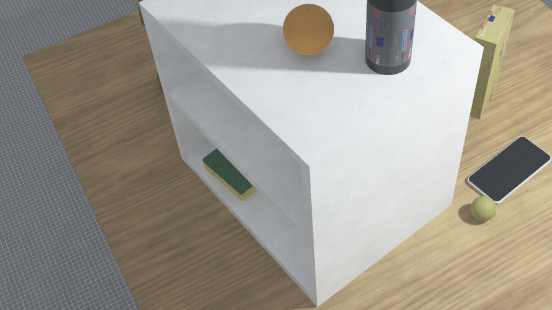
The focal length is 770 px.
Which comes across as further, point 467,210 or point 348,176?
point 467,210

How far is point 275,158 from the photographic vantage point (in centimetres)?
111.1

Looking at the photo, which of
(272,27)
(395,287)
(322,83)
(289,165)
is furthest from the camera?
(395,287)

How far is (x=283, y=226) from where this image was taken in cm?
124.4

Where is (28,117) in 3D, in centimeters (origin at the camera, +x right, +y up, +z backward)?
(-83.8, 12.6, -261.6)

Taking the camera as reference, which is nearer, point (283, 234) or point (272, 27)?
point (272, 27)

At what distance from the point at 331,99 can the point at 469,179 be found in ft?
1.441

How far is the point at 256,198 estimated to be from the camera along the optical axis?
1.280 m

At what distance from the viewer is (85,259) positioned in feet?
7.434

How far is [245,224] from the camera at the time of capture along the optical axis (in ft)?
4.116

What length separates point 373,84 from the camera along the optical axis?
952 mm

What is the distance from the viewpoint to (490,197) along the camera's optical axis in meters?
1.259

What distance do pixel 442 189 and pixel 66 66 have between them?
77.8cm

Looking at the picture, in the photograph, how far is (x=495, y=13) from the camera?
1.260m

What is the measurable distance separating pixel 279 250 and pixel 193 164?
0.754 feet

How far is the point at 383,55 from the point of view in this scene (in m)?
0.934

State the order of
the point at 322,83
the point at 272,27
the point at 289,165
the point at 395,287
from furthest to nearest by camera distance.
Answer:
the point at 395,287, the point at 289,165, the point at 272,27, the point at 322,83

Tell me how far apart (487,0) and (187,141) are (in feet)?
2.245

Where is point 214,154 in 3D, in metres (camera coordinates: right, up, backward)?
(-0.105, 0.001, -1.308)

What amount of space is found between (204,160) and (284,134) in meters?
0.410

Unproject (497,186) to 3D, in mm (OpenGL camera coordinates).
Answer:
(365, -51, -1272)

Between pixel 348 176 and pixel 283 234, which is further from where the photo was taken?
pixel 283 234

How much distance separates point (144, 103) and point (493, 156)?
25.16 inches
